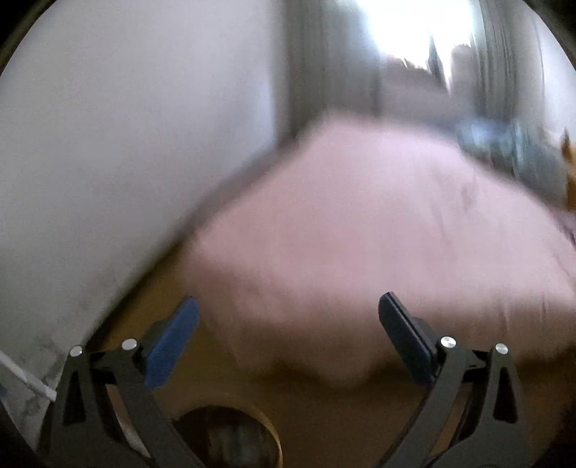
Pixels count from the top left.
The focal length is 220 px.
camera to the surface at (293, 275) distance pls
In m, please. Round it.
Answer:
0.4
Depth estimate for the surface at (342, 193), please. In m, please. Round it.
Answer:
0.6
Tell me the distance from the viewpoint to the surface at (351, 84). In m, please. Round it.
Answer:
1.8
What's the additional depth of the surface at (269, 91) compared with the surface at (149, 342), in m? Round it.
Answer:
1.6
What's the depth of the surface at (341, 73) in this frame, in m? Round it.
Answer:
1.8
